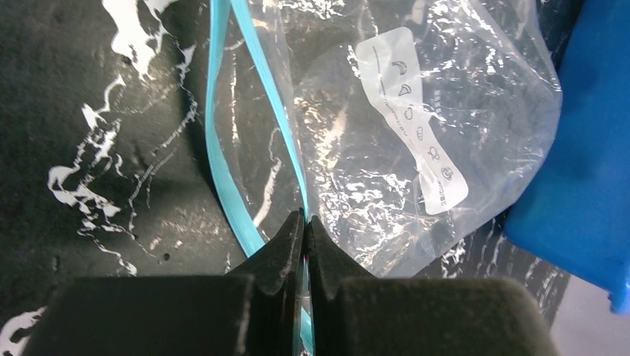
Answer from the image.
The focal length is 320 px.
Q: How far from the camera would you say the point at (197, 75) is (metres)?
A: 0.157 meters
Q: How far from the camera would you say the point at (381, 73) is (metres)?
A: 0.222 meters
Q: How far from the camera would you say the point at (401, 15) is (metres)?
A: 0.224 meters
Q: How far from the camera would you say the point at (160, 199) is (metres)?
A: 0.160 meters
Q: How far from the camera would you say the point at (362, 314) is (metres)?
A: 0.032 meters
